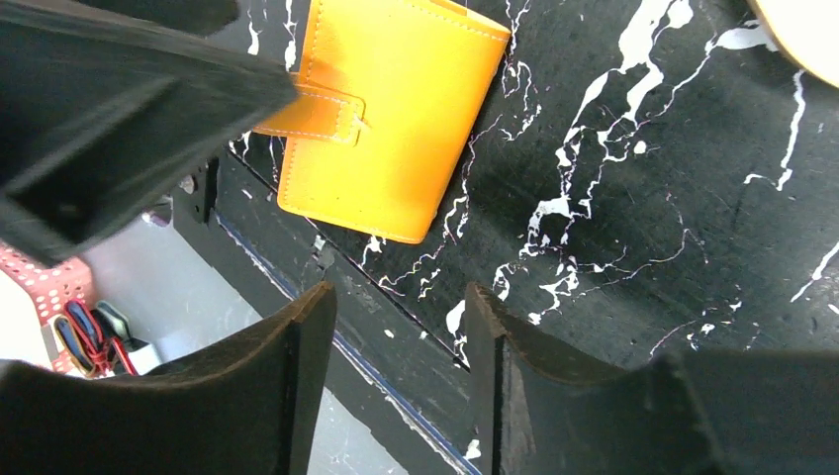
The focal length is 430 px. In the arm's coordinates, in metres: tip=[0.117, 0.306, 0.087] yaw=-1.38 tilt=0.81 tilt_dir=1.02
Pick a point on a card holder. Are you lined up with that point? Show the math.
Card holder: pixel (400, 61)
Going straight down, the gripper lands at: (494, 235)
Gap right in the image ≈ -0.025 m
Gap up in the image ≈ 0.076 m
Image right, in the arm's axes = (cos(yaw), sin(yaw)) = (cos(-1.38), sin(-1.38)) = (0.190, -0.982)
Image up, in the arm's axes = (-sin(yaw), cos(yaw)) = (0.982, 0.190)
Move = gap right × image right + gap up × image up = -0.025 × (0.190, -0.982) + 0.076 × (0.982, 0.190) = (0.070, 0.039) m
Target = tip + move = (0.117, 0.306) + (0.070, 0.039) = (0.187, 0.345) m
Length of the move = √(0.070² + 0.039²) = 0.080 m
Lined up (within 0.02 m)? 0.080 ≥ 0.02, so no
